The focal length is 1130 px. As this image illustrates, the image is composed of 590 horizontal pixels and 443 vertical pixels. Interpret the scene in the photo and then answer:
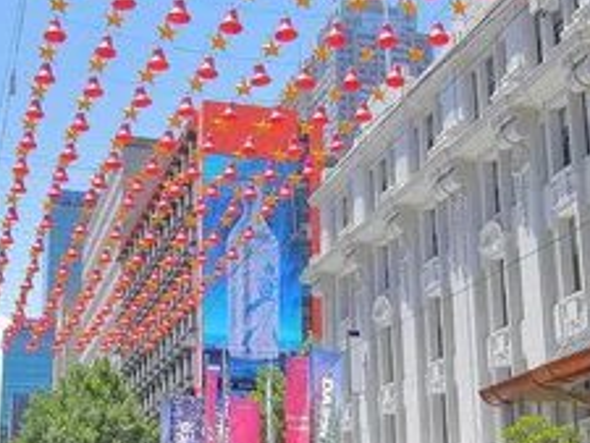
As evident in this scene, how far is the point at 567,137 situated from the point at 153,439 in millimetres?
41249

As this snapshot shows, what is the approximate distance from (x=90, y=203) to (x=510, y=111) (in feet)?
47.9

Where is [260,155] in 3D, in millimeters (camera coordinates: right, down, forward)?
(-706, -1327, 23453)

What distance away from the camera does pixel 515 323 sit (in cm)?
3100

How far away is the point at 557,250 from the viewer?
29.6 m

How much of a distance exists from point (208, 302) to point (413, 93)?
874 inches

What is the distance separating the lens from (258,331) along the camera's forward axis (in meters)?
42.5

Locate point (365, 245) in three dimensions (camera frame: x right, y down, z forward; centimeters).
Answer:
(260, 89, 4183)

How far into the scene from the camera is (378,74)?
44473mm

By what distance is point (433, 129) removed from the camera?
37.6 meters

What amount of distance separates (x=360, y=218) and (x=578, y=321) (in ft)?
50.3

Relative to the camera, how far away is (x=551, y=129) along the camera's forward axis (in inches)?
1197

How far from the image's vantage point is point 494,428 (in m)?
31.4

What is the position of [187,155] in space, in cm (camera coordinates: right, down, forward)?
(-685, -411, 7250)

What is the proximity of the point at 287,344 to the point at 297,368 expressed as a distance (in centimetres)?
543

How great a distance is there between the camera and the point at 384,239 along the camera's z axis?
4052 cm

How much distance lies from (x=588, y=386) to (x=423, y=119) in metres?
14.4

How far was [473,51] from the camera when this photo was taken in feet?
113
